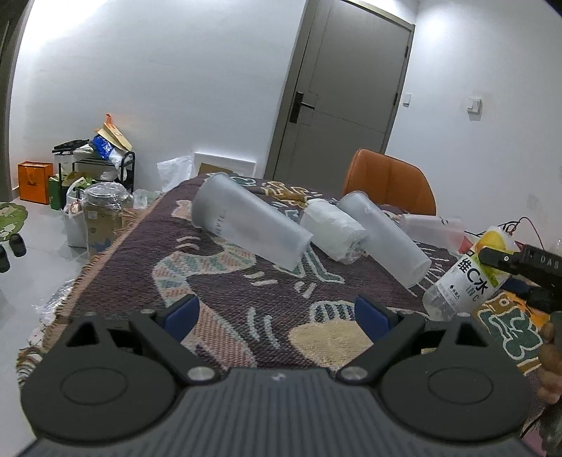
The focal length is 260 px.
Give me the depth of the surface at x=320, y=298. 1 foot
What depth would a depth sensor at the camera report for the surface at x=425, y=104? 5 feet
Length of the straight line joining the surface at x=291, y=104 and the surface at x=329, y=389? 6 feet
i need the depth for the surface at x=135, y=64 4 feet
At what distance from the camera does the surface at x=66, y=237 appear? 4 feet
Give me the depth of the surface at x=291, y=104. 5 feet
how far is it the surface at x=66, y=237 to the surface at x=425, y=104 8 feet
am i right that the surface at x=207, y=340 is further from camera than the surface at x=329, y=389 Yes
